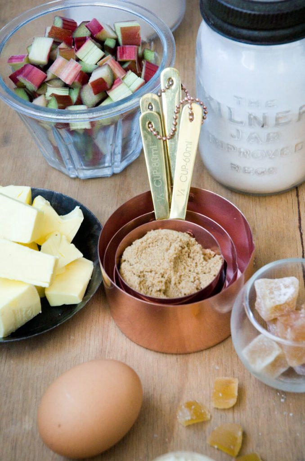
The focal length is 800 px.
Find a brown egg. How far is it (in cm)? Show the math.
Pixel: (90, 408)
Edge pixels: (44, 443), (135, 372)
Size in pixels = √((135 - 44)² + (443 - 372)²) = 115 px
Actual size ≈ 5.7 cm
Distance from the camera = focal length · actual size / size in pixels = 800 · 5.7 / 115 = 39.7 cm
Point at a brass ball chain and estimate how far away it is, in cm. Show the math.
Pixel: (177, 111)
Edge pixels: (155, 137), (191, 96)
Size in pixels = √((191 - 155)² + (137 - 96)²) = 55 px
Actual size ≈ 3.1 cm
Distance from the camera = focal length · actual size / size in pixels = 800 · 3.1 / 55 = 45.1 cm
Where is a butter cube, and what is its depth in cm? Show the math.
Pixel: (57, 221)
Edge pixels: (33, 206), (78, 228)
Size in pixels = √((78 - 33)² + (228 - 206)²) = 50 px
Actual size ≈ 3.1 cm
Distance from the camera = focal length · actual size / size in pixels = 800 · 3.1 / 50 = 49.6 cm
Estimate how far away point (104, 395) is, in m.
0.396
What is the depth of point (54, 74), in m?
0.523
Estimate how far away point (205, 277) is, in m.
0.446
